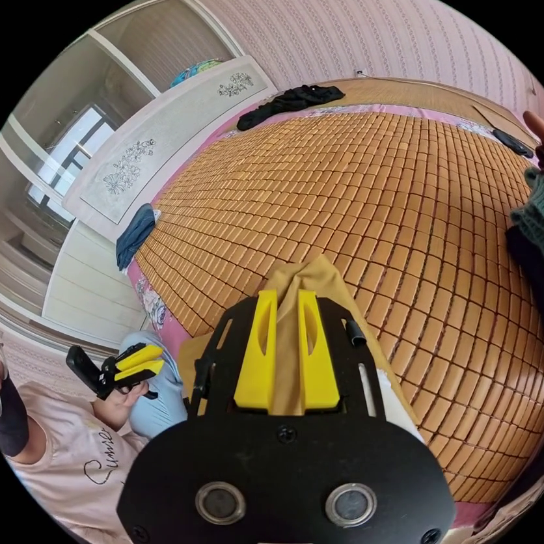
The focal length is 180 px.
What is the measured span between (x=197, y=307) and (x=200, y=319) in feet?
0.096

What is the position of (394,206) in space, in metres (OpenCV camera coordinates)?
(0.209, -0.119, 0.266)

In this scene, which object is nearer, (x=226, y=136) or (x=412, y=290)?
(x=412, y=290)

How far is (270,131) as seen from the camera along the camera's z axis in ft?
2.240

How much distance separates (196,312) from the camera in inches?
13.91

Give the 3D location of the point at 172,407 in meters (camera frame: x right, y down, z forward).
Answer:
(-0.325, 0.412, 0.430)

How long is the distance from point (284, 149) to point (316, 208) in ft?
1.102

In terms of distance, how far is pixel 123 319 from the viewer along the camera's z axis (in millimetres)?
1270

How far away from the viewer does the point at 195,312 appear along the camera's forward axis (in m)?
0.357

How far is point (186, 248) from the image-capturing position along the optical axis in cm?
49.0

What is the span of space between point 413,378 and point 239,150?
0.913 m

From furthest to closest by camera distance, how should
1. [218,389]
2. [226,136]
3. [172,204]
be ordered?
[226,136] → [172,204] → [218,389]

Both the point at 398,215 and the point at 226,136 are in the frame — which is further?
the point at 226,136

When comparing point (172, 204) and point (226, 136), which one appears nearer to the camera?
point (172, 204)

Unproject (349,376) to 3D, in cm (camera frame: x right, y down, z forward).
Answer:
(2.9, 4.0, 5.9)

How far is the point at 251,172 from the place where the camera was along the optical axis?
53.6cm

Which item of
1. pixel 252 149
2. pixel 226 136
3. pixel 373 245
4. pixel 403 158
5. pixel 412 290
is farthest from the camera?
pixel 226 136

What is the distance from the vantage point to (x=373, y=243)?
251 millimetres

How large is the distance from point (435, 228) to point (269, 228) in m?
0.302

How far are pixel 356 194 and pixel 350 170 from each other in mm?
83

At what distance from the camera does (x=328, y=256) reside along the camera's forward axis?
27.7 centimetres

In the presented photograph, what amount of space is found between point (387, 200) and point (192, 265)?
0.446m

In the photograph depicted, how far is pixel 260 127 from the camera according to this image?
2.565 feet
